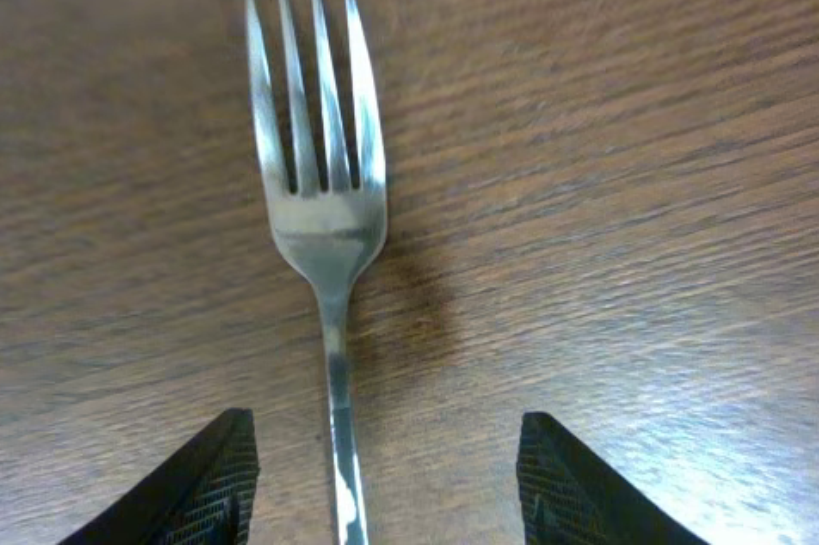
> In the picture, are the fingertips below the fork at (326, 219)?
Yes.
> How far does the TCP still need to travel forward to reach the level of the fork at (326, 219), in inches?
Roughly 1.4 in ahead of the tips.
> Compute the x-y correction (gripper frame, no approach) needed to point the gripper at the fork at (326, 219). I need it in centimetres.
You'd move 1.2 cm to the left and 2.5 cm up.
